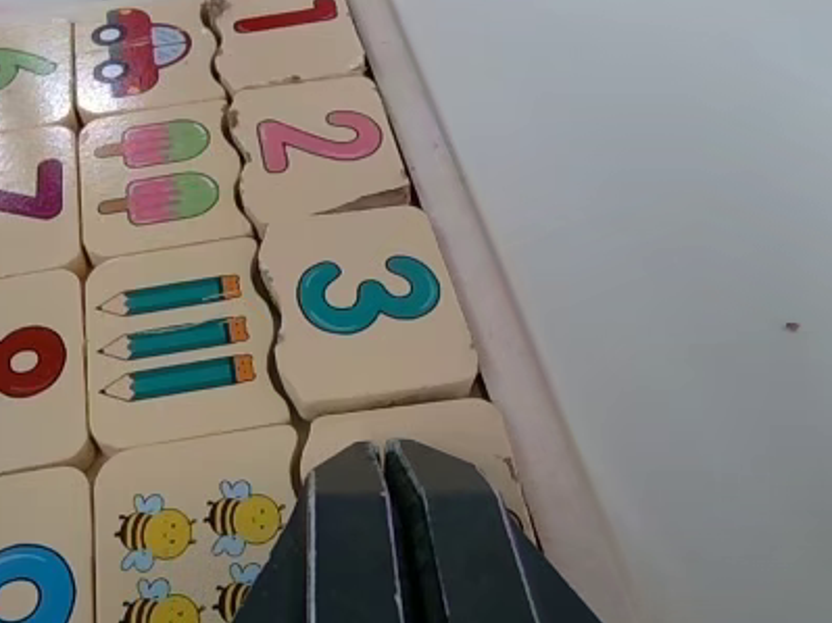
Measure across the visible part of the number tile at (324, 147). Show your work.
Actual span ≈ 2.6 cm
Opposite edges: (247, 161), (392, 135)
Span in pixels = sqrt((392 - 247)^2 + (161 - 135)^2) = 147 px
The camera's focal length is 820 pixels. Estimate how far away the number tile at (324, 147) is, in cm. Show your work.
Distance = focal length * actual span / span in pixels = 820 * 2.6 / 147 = 14.5 cm
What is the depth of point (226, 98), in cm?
15.0
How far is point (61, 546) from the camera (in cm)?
10.4
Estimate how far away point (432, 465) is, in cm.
9.6
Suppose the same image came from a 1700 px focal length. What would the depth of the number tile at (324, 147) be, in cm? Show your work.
Distance = focal length * actual span / span in pixels = 1700 * 2.6 / 147 = 30.1 cm
